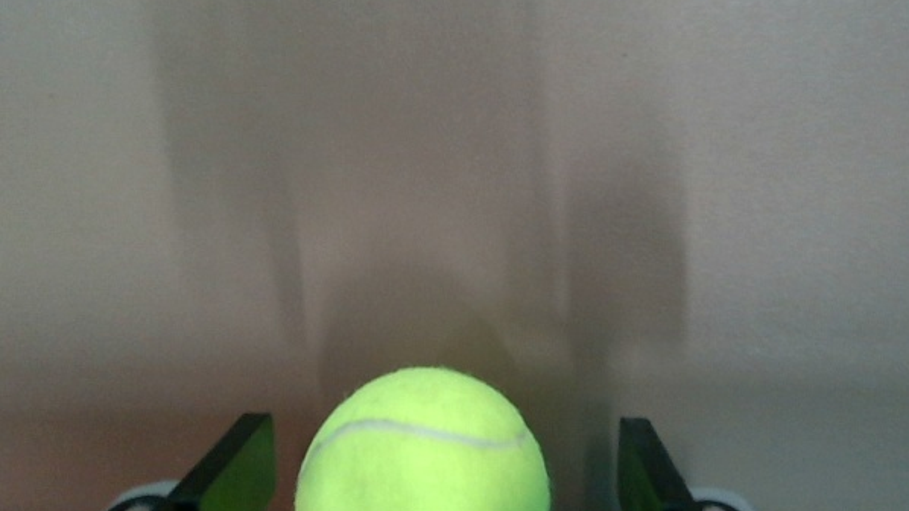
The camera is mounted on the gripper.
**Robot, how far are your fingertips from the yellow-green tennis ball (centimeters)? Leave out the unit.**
3.5

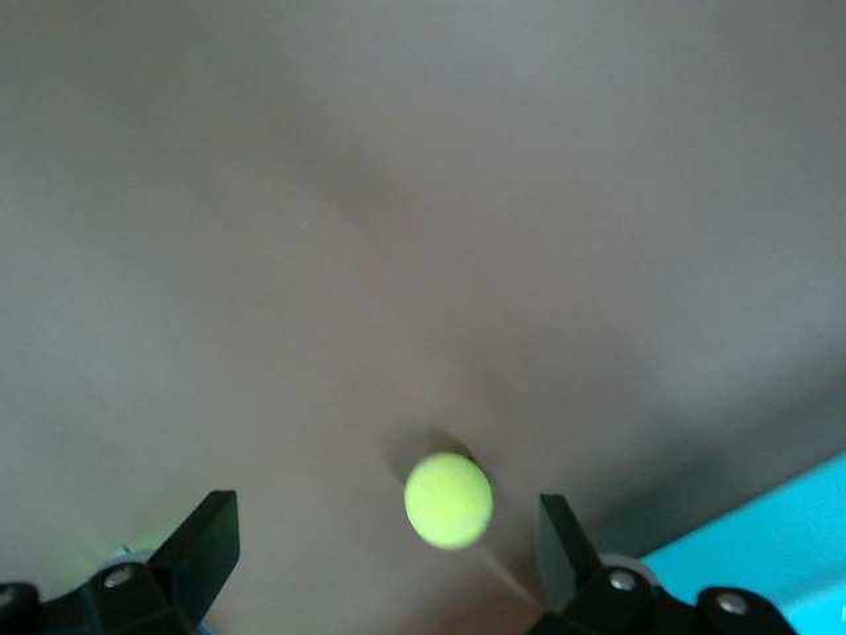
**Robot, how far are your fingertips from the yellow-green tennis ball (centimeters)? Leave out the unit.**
22.2

